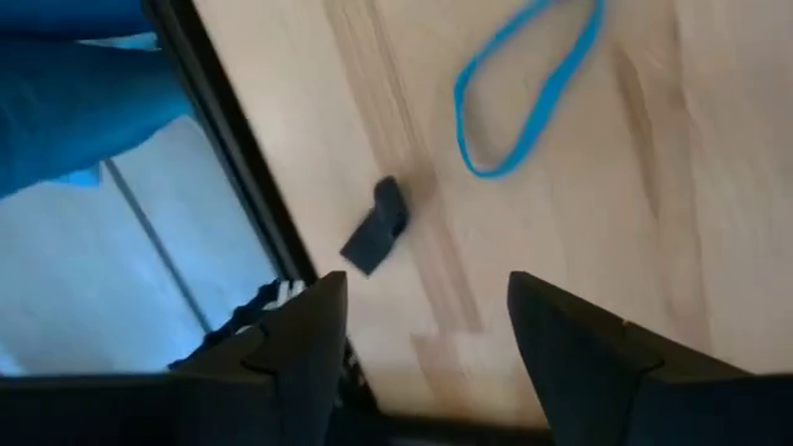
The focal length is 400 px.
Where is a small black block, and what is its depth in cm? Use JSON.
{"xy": [376, 228], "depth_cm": 19.6}
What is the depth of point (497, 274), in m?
0.187
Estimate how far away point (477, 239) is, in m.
0.184
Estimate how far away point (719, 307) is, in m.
0.153
